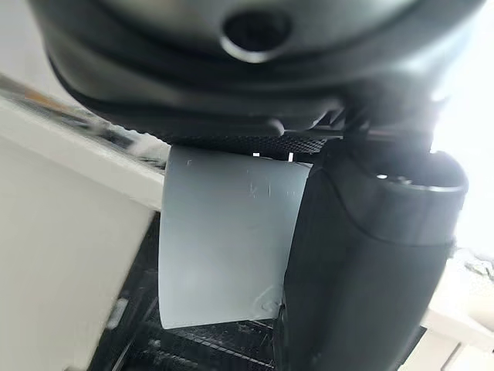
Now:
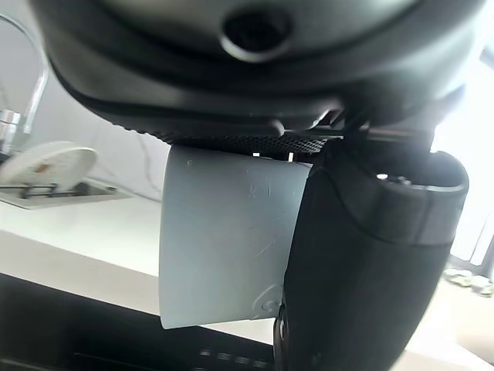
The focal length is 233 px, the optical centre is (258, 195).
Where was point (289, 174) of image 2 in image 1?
moved
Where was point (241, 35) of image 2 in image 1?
on the gripper
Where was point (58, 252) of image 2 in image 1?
hidden
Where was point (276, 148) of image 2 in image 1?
on the gripper
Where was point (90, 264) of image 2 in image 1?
hidden
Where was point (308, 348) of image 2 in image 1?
on the gripper
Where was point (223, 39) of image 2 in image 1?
on the gripper
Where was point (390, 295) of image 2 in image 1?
on the gripper
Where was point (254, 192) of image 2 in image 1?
moved
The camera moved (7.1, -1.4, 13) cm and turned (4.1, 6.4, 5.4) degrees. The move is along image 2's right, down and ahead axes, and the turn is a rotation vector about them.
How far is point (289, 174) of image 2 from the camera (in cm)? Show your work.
In image 1: it moved, so can't triangulate
Depth ≈ 9.8 cm
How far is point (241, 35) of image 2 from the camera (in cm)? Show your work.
In image 1: it moves with the camera, so can't triangulate
Depth ≈ 4.5 cm
